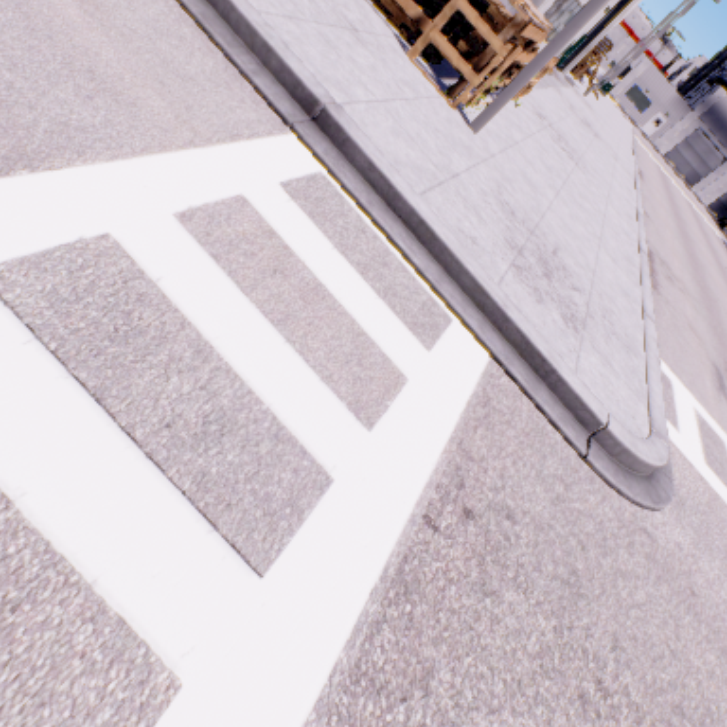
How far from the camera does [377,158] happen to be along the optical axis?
20.0 ft

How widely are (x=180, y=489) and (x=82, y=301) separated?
3.48ft

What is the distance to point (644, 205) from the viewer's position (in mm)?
25003

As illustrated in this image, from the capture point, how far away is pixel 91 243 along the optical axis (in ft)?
10.6

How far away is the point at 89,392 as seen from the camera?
2694mm

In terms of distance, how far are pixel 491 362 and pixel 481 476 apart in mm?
1596

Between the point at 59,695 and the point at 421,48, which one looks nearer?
the point at 59,695

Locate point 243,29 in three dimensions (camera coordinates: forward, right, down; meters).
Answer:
(5.98, -1.19, -3.28)

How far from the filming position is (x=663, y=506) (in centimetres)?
660

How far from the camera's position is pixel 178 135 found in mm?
4412

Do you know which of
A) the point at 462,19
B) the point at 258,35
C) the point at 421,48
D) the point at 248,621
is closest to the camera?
the point at 248,621

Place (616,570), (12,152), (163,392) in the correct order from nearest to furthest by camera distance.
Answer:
1. (163,392)
2. (12,152)
3. (616,570)

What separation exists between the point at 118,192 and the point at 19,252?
902mm

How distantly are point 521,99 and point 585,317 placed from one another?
33.6 ft

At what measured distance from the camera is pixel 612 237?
13.2 metres

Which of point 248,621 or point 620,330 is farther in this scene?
point 620,330

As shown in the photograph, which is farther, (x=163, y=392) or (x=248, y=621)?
(x=163, y=392)

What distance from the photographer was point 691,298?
18481 millimetres

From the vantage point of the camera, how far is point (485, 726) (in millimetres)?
3163

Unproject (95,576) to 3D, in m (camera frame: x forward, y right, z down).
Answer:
(2.26, -1.02, 0.81)

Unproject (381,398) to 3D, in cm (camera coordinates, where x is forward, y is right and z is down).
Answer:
(424, 12, 25)

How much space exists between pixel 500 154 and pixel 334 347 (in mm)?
7444

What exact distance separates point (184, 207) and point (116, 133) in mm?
639
